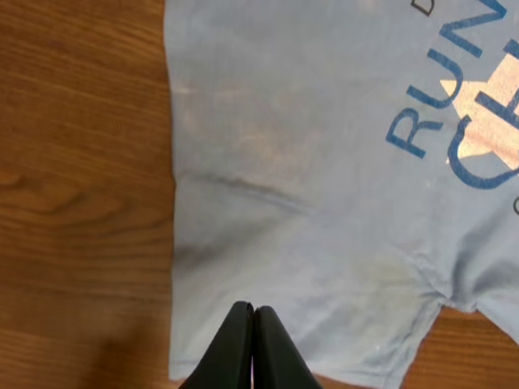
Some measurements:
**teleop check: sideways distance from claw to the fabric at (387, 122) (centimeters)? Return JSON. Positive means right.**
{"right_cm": 8.8}

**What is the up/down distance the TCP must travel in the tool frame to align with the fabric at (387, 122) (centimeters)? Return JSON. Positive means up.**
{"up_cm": 1.3}

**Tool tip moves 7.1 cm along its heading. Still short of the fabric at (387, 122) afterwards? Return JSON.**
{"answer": true}

